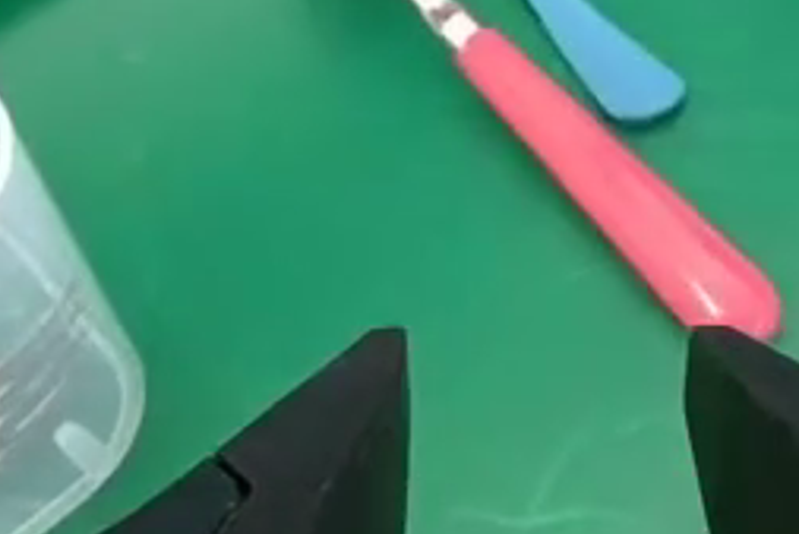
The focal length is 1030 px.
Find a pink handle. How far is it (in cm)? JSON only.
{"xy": [702, 276], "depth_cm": 20.7}
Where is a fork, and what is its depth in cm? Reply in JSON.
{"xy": [630, 80], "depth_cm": 24.6}
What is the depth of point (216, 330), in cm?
22.4
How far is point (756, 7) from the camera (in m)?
0.261
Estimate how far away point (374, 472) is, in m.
0.081
